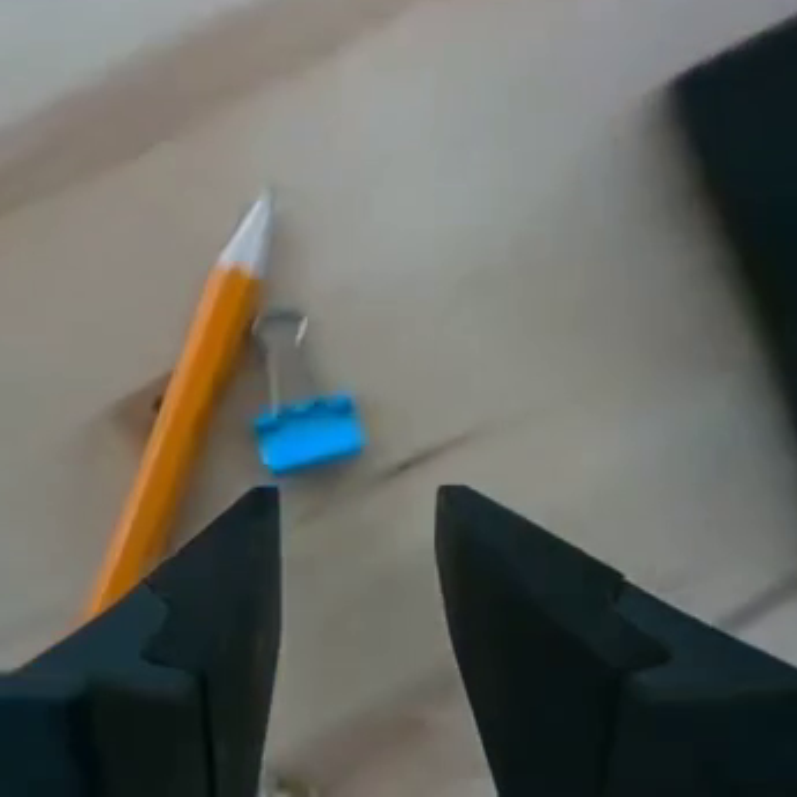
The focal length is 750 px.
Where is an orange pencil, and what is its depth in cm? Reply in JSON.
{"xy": [232, 287], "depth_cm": 11.5}
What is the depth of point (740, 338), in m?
0.129
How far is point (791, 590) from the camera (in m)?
0.134
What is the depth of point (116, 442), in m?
0.118
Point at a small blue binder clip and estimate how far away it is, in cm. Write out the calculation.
Location: (310, 430)
Endpoints: (276, 311), (317, 465)
Size in pixels = √((317 − 276)² + (465 − 311)²) = 159 px
True size ≈ 2.5 cm
Depth = focal length × true size / size in pixels = 750 × 2.5 / 159 = 11.8 cm
